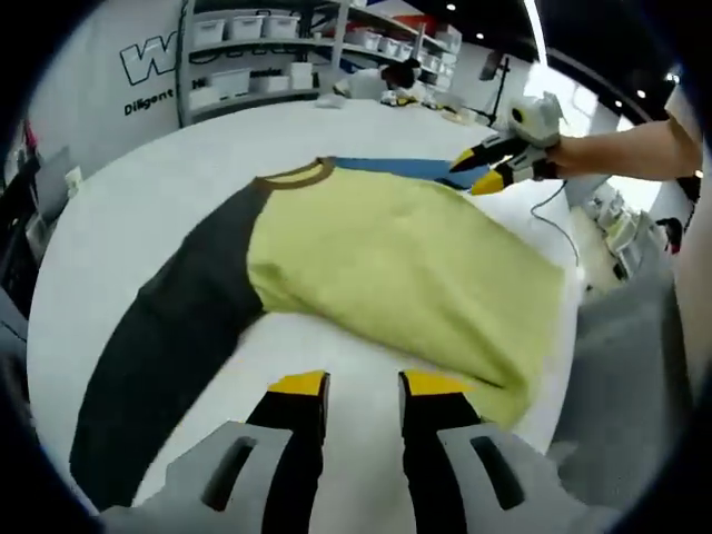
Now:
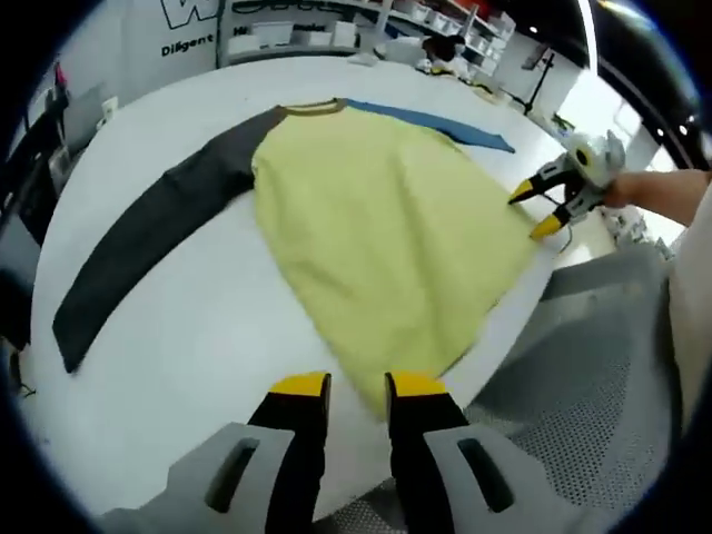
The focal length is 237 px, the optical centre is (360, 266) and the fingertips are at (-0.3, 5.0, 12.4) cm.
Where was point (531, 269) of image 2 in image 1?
[559, 311]
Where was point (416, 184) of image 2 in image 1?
[432, 249]
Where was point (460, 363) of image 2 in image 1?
[523, 422]
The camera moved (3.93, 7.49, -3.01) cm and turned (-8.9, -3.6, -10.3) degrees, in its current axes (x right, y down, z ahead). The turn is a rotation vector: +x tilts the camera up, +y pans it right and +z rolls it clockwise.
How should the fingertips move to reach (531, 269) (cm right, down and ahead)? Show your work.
In image 1: (559, 311)
Lens distortion: too large to triangulate
Depth by eye: about 23.8 cm
Right of the camera: about 21.2 cm
Down from the camera: about 0.4 cm
Offset = (right, down, depth) - fingertips = (21.2, 0.4, 23.8) - (-0.3, 5.0, 12.4) = (21.5, -4.6, 11.4) cm
Between the fingers? no
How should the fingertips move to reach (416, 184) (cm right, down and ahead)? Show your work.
In image 1: (432, 249)
Lens distortion: too large to triangulate
Depth by eye: about 26.7 cm
Right of the camera: about 6.7 cm
Down from the camera: about -9.9 cm
Offset = (right, down, depth) - fingertips = (6.7, -9.9, 26.7) - (-0.3, 5.0, 12.4) = (7.0, -14.9, 14.3) cm
Between the fingers? no
